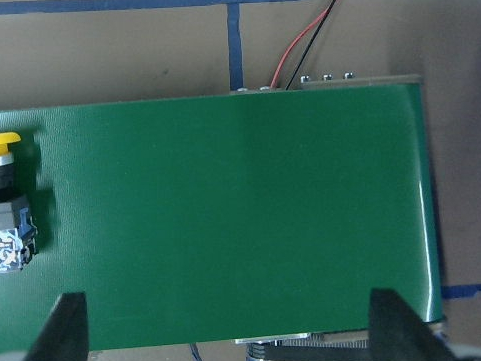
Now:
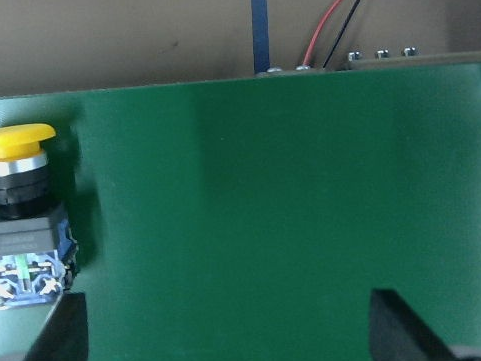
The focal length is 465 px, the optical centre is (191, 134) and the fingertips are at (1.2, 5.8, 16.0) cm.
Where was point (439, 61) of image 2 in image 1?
[372, 83]
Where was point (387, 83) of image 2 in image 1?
[330, 100]
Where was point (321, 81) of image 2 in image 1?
[276, 98]
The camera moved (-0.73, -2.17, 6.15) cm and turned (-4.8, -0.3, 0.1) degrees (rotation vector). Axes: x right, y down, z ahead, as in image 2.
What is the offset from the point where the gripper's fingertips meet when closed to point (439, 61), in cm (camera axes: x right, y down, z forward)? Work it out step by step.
Match in image 1: (372, 83)
Lens distortion: small
Without the rotation = (372, 83) rotated by (4.8, 0.3, -0.1) degrees = (377, 43)
Disparity in x = 377 - 439 = -62 px
Pixels from centre = 377 - 191 = 186 px
Depth = (focal length * move right - pixels from centre * move ahead) / disparity = (465 * (-0.73) - 186 * 6.15) / (-62) = (-339.45 - 1143.9) / (-62) = -1483.35 / (-62) = 23.9 cm
Right of the camera = (x - centre x) * depth / focal length = (439 - 191) * 23.9 / 465 = 12.7 cm
Down from the camera = (y - centre y) * depth / focal length = (61 - 134) * 23.9 / 465 = -3.8 cm
Offset = (right, down, depth) - fingertips = (12.7, -3.8, 23.9) - (1.2, 5.8, 16.0) = (11.5, -9.6, 7.9) cm
Between the fingers? no
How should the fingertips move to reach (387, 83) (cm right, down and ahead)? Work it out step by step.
Match in image 1: (330, 100)
Lens distortion: small
Without the rotation = (330, 100) rotated by (4.8, 0.3, -0.1) degrees = (334, 60)
Disparity in x = 334 - 387 = -53 px
Pixels from centre = 334 - 191 = 143 px
Depth = (focal length * move right - pixels from centre * move ahead) / disparity = (465 * (-0.73) - 143 * 6.15) / (-53) = (-339.45 - 879.45) / (-53) = -1218.9 / (-53) = 23.0 cm
Right of the camera = (x - centre x) * depth / focal length = (387 - 191) * 23.0 / 465 = 9.7 cm
Down from the camera = (y - centre y) * depth / focal length = (83 - 134) * 23.0 / 465 = -2.5 cm
Offset = (right, down, depth) - fingertips = (9.7, -2.5, 23.0) - (1.2, 5.8, 16.0) = (8.5, -8.3, 7.0) cm
Between the fingers? no
